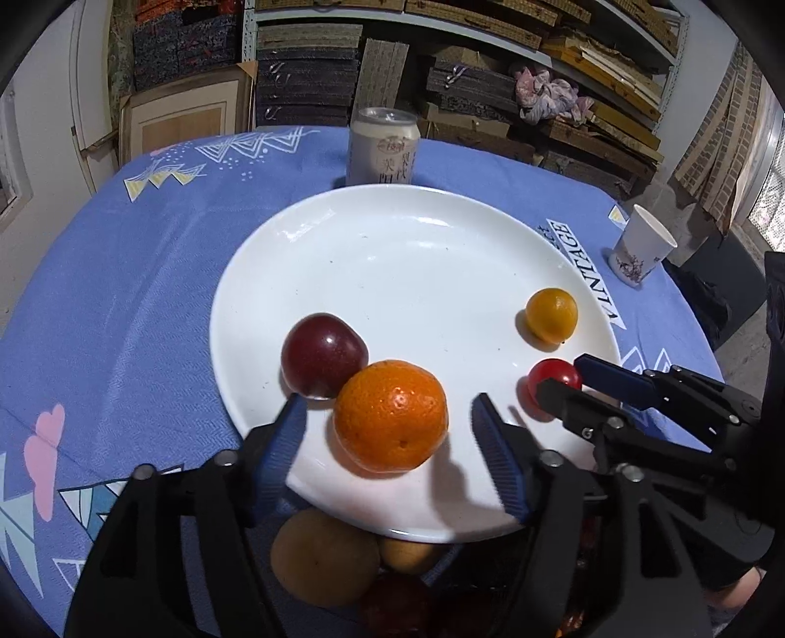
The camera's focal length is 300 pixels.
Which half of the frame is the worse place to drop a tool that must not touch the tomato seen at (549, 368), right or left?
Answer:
right
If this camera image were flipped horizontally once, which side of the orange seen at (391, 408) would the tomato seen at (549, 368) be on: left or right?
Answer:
left
